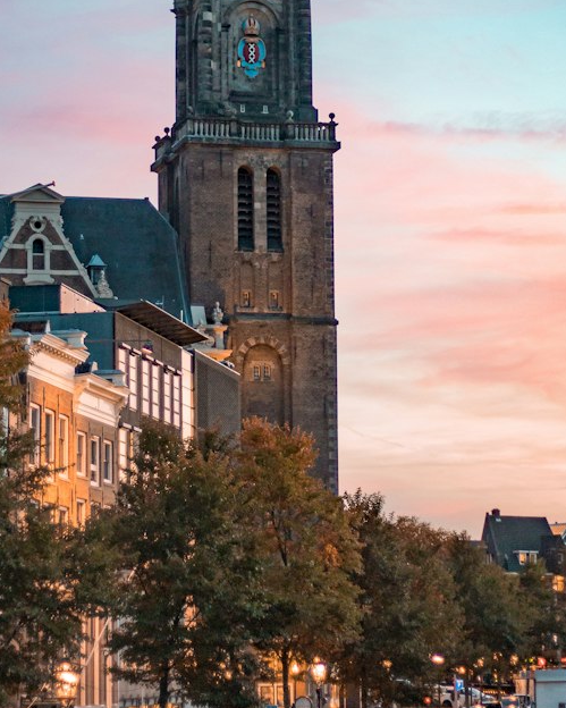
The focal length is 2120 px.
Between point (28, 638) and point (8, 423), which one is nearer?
point (28, 638)

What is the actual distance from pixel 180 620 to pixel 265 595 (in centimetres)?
307

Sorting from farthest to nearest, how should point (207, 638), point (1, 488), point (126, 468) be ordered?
1. point (126, 468)
2. point (207, 638)
3. point (1, 488)

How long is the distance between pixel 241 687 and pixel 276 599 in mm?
4294

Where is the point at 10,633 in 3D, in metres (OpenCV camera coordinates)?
(-5.90, 6.05, 46.33)

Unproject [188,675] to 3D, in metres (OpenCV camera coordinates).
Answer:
(-2.87, 9.78, 65.27)

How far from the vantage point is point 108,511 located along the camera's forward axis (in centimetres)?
6765

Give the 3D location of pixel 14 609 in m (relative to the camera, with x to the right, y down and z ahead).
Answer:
(-5.74, 5.45, 45.61)

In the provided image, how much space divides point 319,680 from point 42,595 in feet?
109

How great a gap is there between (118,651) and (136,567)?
6563mm

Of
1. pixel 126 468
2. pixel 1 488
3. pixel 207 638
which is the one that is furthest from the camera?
pixel 126 468

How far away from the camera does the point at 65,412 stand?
80.0m

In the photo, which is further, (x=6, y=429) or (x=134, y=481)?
(x=134, y=481)

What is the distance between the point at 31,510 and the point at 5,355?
3864 millimetres

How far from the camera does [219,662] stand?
2581 inches

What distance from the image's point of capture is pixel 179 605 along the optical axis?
65.5 m

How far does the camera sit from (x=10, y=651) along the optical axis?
4623 cm

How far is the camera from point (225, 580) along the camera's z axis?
2583 inches

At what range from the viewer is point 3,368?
159 ft

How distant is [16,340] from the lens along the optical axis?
5101 cm

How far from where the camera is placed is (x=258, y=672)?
6648 centimetres

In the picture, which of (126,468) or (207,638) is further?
(126,468)

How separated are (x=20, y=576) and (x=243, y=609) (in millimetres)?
20154
